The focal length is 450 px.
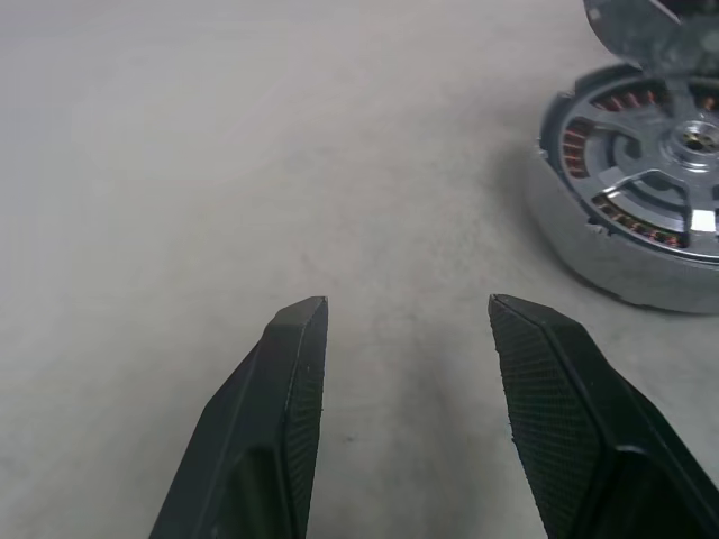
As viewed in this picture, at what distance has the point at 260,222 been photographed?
17.3 centimetres

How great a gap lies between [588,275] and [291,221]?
105 mm

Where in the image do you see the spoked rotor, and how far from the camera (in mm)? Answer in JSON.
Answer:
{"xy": [672, 168], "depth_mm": 134}

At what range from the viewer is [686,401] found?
0.117 m

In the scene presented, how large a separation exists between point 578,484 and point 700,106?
0.136 m

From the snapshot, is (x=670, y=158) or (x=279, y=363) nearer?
(x=279, y=363)

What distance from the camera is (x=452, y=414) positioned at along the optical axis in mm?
117

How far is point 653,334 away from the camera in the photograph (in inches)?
5.12

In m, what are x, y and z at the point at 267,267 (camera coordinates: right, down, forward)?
(-0.032, -0.001, 0.158)

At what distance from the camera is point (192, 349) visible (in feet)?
0.459

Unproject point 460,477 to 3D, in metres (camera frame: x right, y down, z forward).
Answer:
(0.024, 0.050, 0.108)

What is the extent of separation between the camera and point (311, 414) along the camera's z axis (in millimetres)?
82

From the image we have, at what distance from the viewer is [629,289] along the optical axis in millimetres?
133

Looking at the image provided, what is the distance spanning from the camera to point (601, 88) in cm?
15.4

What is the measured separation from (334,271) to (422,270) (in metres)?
0.030

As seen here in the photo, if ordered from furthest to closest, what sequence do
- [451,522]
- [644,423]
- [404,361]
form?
[404,361] > [451,522] > [644,423]

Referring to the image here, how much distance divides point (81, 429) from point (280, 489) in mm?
93

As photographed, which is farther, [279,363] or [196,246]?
[196,246]
